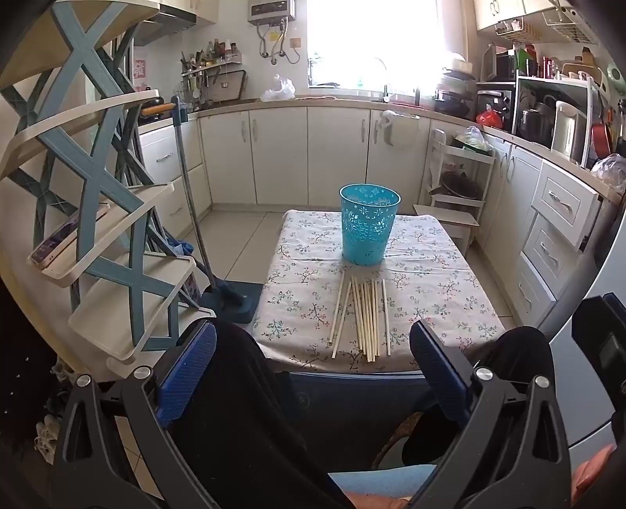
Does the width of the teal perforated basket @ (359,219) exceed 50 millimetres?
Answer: Yes
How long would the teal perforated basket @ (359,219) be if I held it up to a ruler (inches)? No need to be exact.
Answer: It comes to about 8 inches.
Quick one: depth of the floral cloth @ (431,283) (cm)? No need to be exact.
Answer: Around 50 centimetres.
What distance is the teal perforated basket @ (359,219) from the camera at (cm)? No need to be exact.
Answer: Around 48 centimetres.
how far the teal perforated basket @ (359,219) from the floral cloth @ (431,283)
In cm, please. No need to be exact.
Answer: I'd say 22 centimetres.
